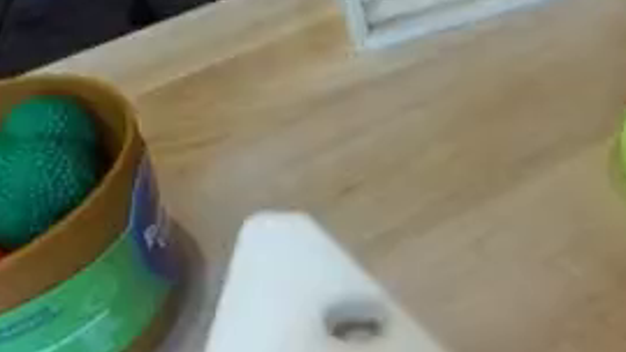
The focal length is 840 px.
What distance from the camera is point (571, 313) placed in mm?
355

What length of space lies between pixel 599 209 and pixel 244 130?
22.0 centimetres

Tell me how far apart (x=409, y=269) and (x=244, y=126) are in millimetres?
164

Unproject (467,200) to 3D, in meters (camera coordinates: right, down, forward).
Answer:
(0.078, 0.013, 0.424)

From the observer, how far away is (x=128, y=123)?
1.205 ft

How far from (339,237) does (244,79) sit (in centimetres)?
17.1

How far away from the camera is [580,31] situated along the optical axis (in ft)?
1.68

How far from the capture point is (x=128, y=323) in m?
0.37

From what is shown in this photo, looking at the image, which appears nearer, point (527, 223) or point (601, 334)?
point (601, 334)

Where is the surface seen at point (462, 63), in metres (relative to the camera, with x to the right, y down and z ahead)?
(0.093, -0.070, 0.516)

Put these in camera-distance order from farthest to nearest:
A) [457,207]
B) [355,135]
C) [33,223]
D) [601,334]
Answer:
[355,135] > [457,207] > [33,223] > [601,334]

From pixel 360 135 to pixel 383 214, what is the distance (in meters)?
0.07

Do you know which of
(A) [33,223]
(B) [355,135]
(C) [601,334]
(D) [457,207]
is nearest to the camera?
(C) [601,334]

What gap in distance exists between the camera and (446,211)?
0.42 meters

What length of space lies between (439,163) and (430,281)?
84 millimetres

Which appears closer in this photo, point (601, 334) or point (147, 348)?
point (601, 334)

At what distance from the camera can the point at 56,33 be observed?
2.64m

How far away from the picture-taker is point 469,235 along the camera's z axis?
406 millimetres

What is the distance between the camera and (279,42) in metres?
0.59

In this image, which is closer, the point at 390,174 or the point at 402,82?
the point at 390,174

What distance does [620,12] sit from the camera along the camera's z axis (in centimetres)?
51.6

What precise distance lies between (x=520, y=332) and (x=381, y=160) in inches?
5.54

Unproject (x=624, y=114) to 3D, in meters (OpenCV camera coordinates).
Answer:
(0.170, -0.033, 0.442)
